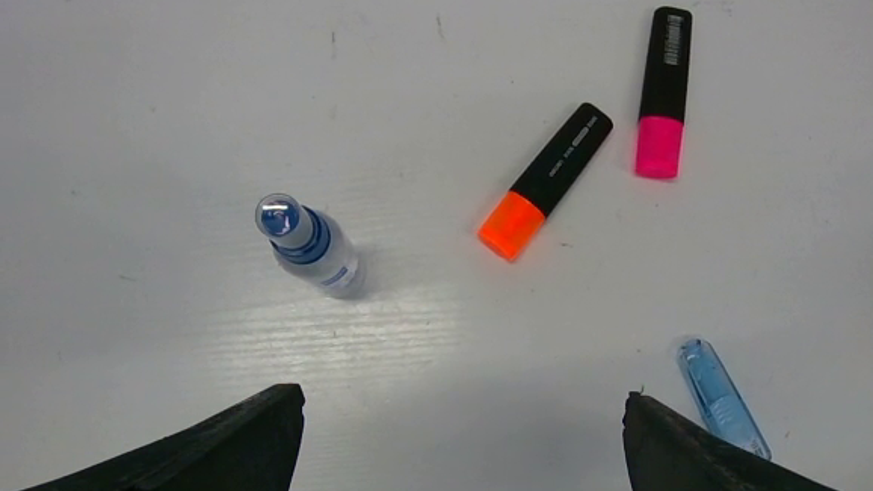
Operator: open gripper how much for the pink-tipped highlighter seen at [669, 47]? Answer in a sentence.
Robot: A grasp on the pink-tipped highlighter seen at [669, 47] requires a jaw opening of about 2.6 centimetres.
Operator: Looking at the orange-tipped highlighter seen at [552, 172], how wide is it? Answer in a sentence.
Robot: The width of the orange-tipped highlighter seen at [552, 172] is 2.6 centimetres.
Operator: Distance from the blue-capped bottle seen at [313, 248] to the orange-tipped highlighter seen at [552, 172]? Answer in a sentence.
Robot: The 3D distance between the orange-tipped highlighter seen at [552, 172] and the blue-capped bottle seen at [313, 248] comes to 15.9 centimetres.
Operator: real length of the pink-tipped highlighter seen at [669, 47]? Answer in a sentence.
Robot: Measured end to end, the pink-tipped highlighter seen at [669, 47] is approximately 10.5 centimetres.
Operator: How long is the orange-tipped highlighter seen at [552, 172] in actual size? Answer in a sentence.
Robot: The estimate for the length of the orange-tipped highlighter seen at [552, 172] is 10.5 centimetres.
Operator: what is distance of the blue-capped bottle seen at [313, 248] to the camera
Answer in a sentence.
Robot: The camera is separated from the blue-capped bottle seen at [313, 248] by 23.9 centimetres.
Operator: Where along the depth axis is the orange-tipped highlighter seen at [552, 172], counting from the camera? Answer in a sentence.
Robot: From where the picture was taken, the orange-tipped highlighter seen at [552, 172] is about 34.1 centimetres away.
